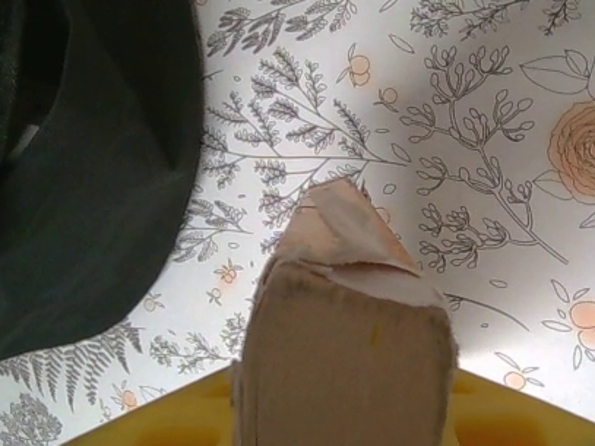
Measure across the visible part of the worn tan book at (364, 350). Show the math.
Real size: about 1.9 cm
Edge pixels: (244, 350), (455, 350)
Size in the image = 455 - 244 = 211 px
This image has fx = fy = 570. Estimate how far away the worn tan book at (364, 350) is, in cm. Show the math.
Distance = focal length * real size / size in the image = 570 * 1.9 / 211 = 5.1 cm
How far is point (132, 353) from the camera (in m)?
0.347
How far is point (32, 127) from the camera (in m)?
0.216
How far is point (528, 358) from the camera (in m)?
0.236
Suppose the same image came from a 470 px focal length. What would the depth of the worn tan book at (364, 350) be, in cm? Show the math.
Distance = focal length * real size / size in the image = 470 * 1.9 / 211 = 4.2 cm
